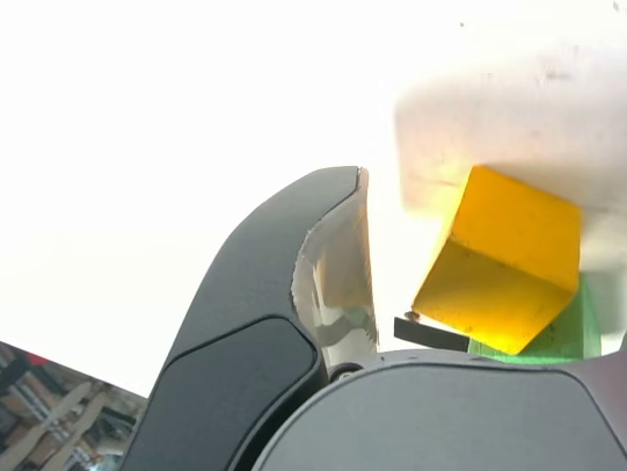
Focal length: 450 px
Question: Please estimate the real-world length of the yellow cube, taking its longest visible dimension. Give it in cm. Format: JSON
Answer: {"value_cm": 5.5}

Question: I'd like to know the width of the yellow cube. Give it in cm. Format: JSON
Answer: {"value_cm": 3.9}

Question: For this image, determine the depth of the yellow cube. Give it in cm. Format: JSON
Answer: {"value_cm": 13.3}

